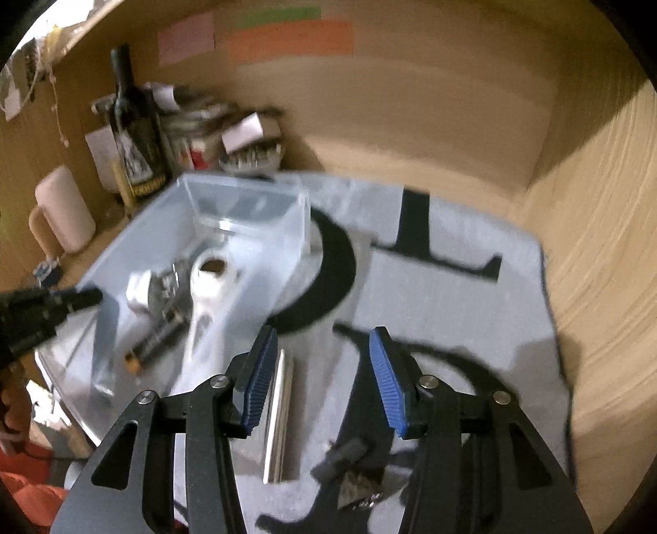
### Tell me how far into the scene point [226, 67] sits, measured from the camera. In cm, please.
31.2

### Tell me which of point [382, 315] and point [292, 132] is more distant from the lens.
point [292, 132]

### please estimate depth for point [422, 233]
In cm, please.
30.6

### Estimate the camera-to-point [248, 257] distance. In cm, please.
27.5

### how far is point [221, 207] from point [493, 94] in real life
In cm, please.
41.4

